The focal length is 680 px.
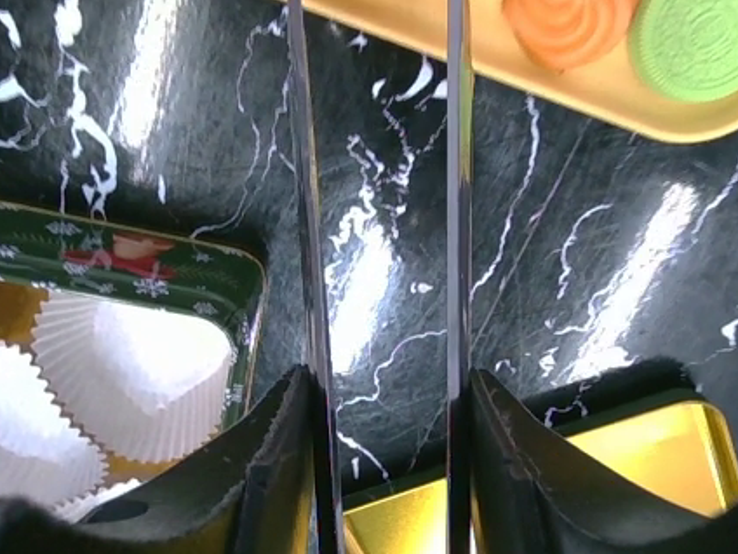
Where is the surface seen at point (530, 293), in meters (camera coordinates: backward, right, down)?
(-0.259, 0.062, 0.006)

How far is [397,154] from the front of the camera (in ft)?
0.790

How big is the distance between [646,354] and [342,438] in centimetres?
13.0

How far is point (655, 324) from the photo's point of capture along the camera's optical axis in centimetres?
26.2

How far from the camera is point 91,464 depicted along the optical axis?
255 mm

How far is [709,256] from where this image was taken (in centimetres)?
25.1

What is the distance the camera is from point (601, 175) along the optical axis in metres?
0.241

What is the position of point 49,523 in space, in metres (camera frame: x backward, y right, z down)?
(-0.041, -0.019, 0.015)

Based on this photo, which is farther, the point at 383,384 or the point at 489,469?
the point at 383,384

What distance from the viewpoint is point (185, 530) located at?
6.3 centimetres

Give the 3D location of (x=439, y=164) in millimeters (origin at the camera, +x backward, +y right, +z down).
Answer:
(-242, 25, -40)

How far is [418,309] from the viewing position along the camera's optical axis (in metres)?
0.264

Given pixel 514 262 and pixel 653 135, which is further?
pixel 514 262

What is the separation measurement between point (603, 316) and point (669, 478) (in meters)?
0.087

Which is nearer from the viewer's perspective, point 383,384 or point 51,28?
point 51,28

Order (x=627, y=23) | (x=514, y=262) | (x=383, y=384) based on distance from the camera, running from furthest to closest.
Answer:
(x=383, y=384), (x=514, y=262), (x=627, y=23)

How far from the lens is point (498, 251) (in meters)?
0.253

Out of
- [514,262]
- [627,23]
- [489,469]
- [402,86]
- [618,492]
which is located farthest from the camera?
[514,262]

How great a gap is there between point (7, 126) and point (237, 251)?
89 mm

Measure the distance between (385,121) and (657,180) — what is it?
0.326ft

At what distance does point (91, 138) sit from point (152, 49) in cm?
3.9

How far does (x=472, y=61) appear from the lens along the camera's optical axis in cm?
22.2

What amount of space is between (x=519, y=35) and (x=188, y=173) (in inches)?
4.83
